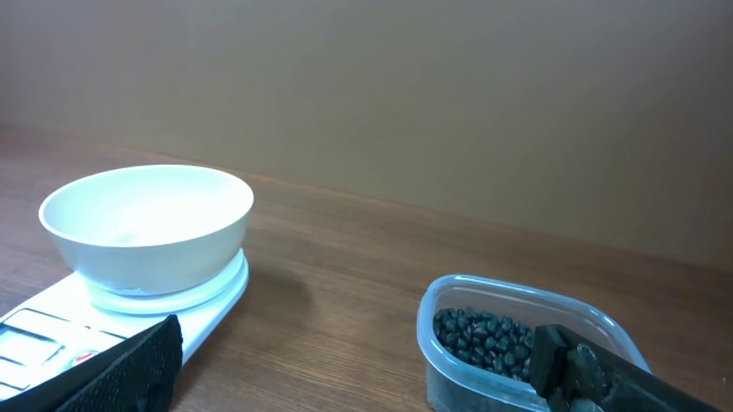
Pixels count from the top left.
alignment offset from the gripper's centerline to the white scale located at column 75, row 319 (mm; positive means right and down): (-235, 137)
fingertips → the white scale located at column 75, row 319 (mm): 315
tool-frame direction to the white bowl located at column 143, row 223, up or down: down
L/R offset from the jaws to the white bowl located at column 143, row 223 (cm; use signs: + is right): -23.4
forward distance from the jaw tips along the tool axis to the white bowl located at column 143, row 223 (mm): 274
